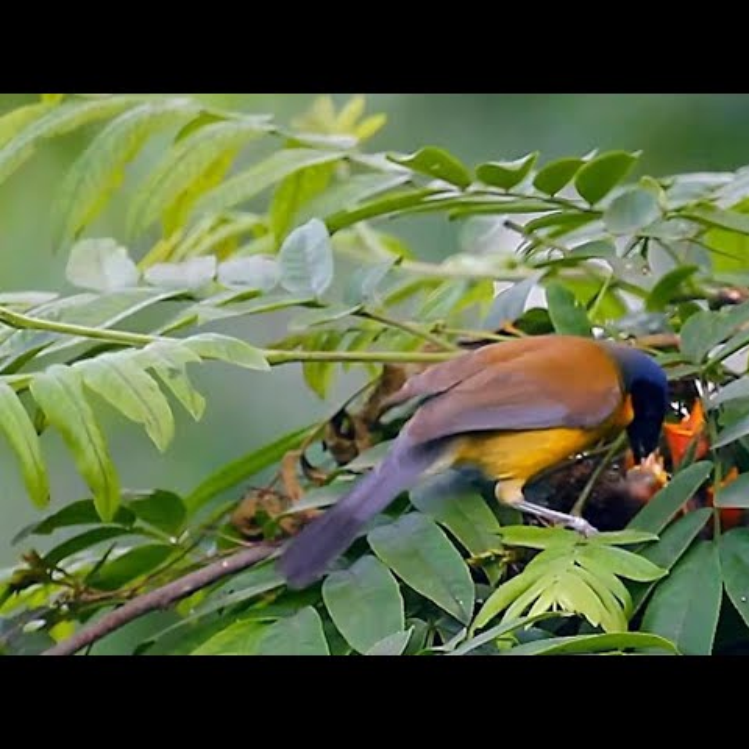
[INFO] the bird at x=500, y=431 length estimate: 0.23 meters.
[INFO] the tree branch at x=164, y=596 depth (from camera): 1.13 meters.
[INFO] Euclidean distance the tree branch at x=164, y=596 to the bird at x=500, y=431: 0.28 meters.
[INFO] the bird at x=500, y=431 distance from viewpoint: 1.35 meters.
